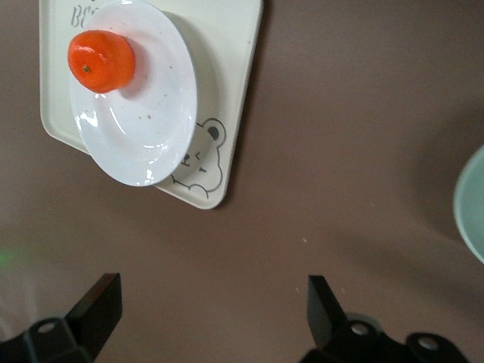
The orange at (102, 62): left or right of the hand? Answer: left
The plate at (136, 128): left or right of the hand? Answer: left
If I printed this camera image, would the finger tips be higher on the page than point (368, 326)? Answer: yes
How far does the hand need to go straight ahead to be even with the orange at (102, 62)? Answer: 22.1 cm
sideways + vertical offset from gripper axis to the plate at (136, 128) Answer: left: 12.8 cm / up: 8.1 cm
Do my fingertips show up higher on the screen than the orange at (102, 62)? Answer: no
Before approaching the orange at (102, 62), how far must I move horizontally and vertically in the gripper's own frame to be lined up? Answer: left: 14.4 cm / up: 15.6 cm
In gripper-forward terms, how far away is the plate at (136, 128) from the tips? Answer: 28.8 cm
